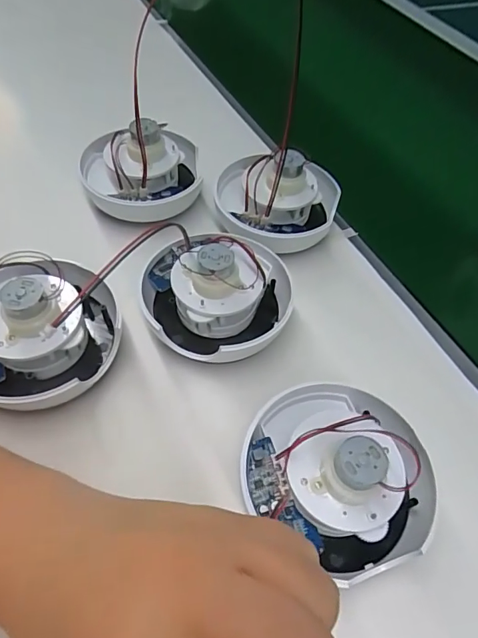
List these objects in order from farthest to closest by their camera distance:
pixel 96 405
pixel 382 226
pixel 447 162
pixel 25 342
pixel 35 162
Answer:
pixel 35 162 → pixel 382 226 → pixel 447 162 → pixel 96 405 → pixel 25 342

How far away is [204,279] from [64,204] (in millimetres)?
1294

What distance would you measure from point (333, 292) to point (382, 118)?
66.1cm

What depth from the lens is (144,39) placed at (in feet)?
2.143

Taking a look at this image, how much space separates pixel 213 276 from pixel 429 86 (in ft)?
2.377

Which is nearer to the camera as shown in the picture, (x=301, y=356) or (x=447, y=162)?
(x=301, y=356)

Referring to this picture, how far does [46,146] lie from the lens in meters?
1.254

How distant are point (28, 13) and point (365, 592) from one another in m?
1.084

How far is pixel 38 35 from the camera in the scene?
0.909 m

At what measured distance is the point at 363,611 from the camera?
253 millimetres

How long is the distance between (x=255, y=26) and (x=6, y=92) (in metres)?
0.636

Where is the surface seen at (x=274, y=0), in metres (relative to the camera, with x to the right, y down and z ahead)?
(0.072, -0.646, 0.923)

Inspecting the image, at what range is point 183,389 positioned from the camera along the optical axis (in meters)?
0.315

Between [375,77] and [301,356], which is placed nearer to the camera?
[301,356]

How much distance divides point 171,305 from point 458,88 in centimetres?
70.3

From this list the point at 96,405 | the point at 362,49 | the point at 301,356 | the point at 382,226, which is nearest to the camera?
the point at 96,405

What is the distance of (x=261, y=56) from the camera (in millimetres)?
1131

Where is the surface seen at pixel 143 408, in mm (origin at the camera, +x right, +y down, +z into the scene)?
(-65, 61, 309)

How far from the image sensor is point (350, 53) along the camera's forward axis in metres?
0.793

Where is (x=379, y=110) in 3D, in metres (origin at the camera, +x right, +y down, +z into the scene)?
(0.271, -0.402, 0.878)

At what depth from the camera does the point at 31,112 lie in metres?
1.158

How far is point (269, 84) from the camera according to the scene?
1200 millimetres

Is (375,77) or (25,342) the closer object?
(25,342)
